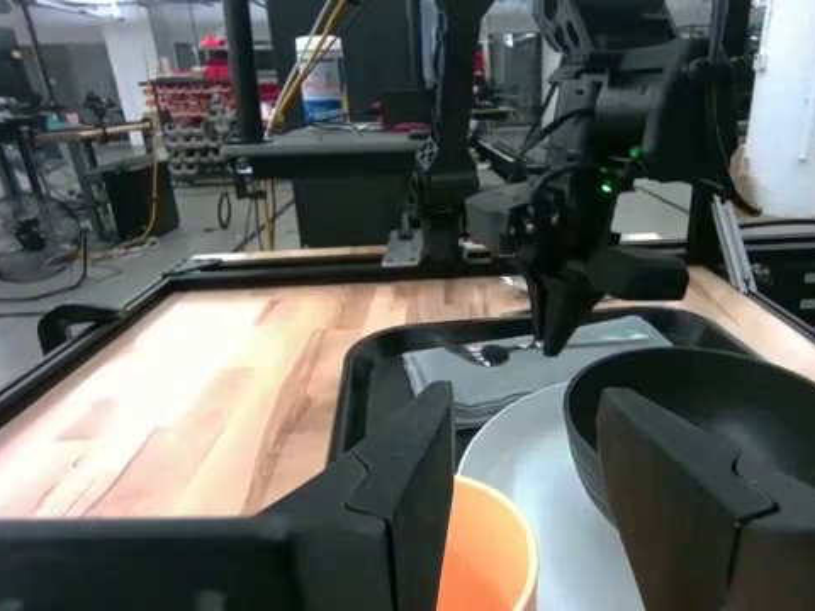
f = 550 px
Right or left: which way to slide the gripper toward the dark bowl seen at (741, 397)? right
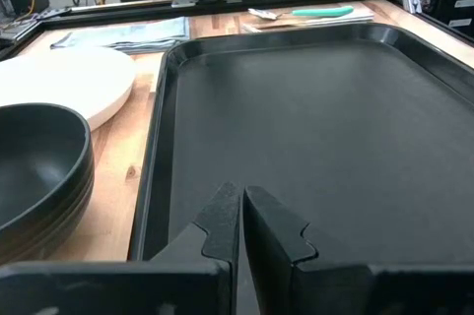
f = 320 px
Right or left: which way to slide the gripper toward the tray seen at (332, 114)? right
